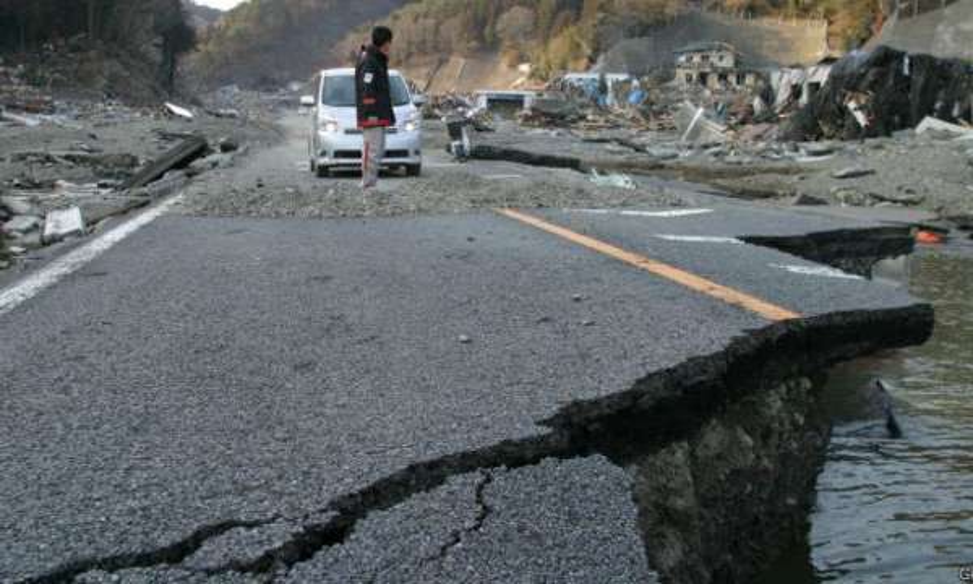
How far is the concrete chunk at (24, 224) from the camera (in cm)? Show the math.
Opposite edges: (2, 226), (41, 223)
Real size ~ 35.2 cm
Size in the image = sqrt((41 - 2)**2 + (226 - 223)**2) = 39 px
Focal length ~ 940 px
Distance = focal length * real size / size in the image = 940 * 35.2 / 39 = 848.4 cm
